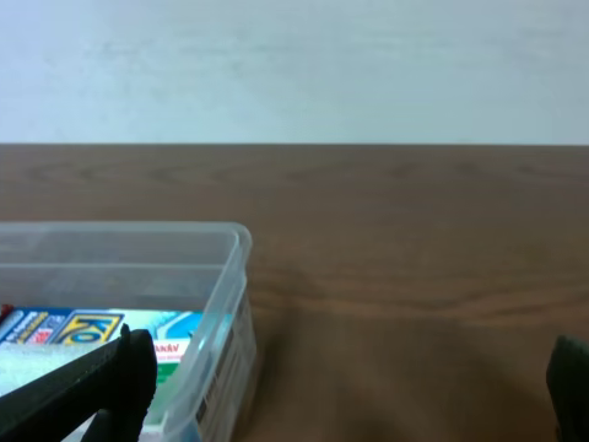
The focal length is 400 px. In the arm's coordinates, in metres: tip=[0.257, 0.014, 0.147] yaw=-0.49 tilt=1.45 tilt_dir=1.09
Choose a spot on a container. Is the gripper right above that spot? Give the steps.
Container: at (162, 265)
Spot straight below the gripper: below the picture
Gap right in the picture: about -0.137 m
Gap up in the picture: about 0.150 m
Picture right, in the arm's axes = (cos(yaw), sin(yaw)) = (cos(-0.49), sin(-0.49)) = (0.882, -0.471)
Picture up, in the arm's axes = (-sin(yaw), cos(yaw)) = (0.471, 0.882)
Move = gap right * picture right + gap up * picture up = -0.137 * (0.882, -0.471) + 0.150 * (0.471, 0.882) = (-0.050, 0.197) m
Goal = tip + move = (0.257, 0.014) + (-0.050, 0.197) = (0.207, 0.211) m
Length of the move = sqrt((-0.050)^2 + 0.197^2) = 0.203 m
Lined up (within 0.02 m)? 0.203 >= 0.02, so no
